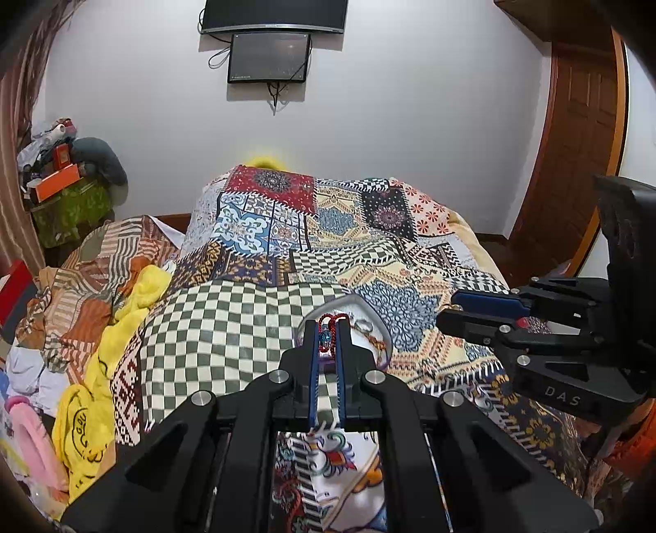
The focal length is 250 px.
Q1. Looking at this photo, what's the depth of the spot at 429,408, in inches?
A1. roughly 2.6 in

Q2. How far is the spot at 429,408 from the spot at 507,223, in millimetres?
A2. roughly 2441 mm

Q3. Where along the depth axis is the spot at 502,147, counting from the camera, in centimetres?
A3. roughly 143.0 cm

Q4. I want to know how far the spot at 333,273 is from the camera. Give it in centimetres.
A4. roughly 40.7 cm

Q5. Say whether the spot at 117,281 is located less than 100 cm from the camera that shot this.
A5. yes

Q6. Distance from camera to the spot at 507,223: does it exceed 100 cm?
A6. yes

